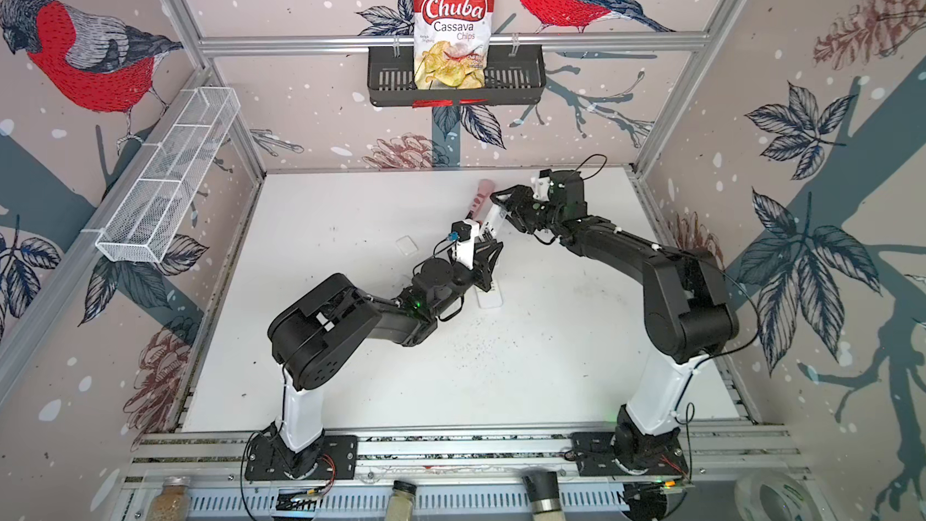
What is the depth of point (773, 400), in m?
0.811
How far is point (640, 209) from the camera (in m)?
1.150
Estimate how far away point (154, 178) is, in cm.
76.2
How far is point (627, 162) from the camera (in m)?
1.281
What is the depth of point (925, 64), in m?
0.538
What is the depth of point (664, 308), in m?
0.515
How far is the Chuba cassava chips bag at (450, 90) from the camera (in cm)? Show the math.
Physical size ~ 15.8 cm
Endpoints: (416, 90), (485, 90)
Size in pixels = 485 - 416 = 69 px
Focal length ~ 400 px
Depth = focal length * physical size / size in pixels = 400 * 15.8 / 69 = 91.6 cm
